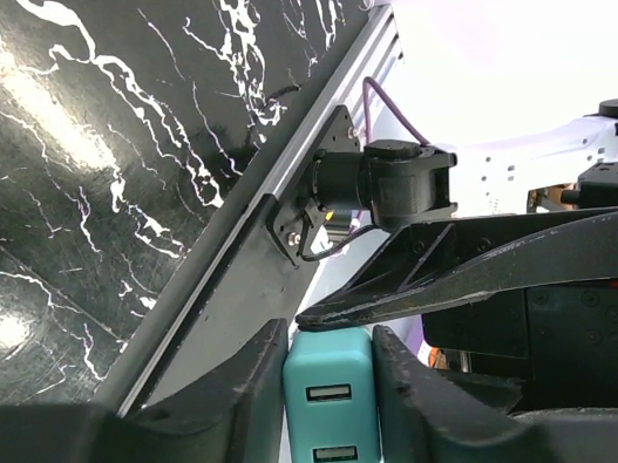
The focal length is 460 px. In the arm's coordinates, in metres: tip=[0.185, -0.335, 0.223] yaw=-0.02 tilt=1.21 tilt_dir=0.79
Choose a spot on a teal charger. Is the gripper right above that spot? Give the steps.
Teal charger: at (328, 374)
Spot straight below the gripper: (330, 329)
Error right in the picture ≈ -0.028 m
Error up in the picture ≈ -0.004 m
Picture right, in the arm's axes = (cos(yaw), sin(yaw)) = (cos(-0.02), sin(-0.02)) = (1.000, -0.020)
Picture up, in the arm's axes = (-sin(yaw), cos(yaw)) = (0.020, 1.000)
Move = error right × picture right + error up × picture up = -0.028 × (1.000, -0.020) + (-0.004) × (0.020, 1.000) = (-0.028, -0.003) m
Target = tip + move = (0.185, -0.335) + (-0.028, -0.003) = (0.157, -0.338) m
Distance to move = √((-0.028)² + (-0.003)²) = 0.028 m
Lined up (within 0.02 m)? 0.028 ≥ 0.02, so no
